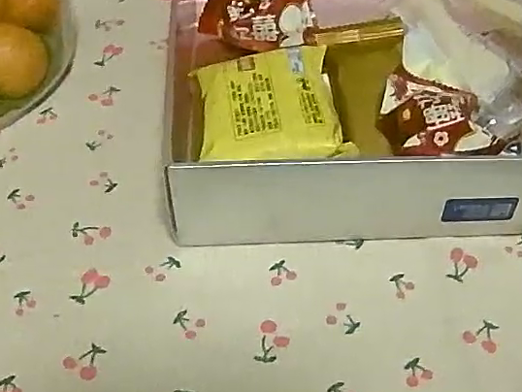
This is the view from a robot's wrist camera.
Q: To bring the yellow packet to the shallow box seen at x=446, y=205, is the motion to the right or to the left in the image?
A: right
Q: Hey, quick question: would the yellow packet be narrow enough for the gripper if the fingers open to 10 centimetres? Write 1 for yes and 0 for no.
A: 1
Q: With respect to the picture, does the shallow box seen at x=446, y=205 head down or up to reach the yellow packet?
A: up
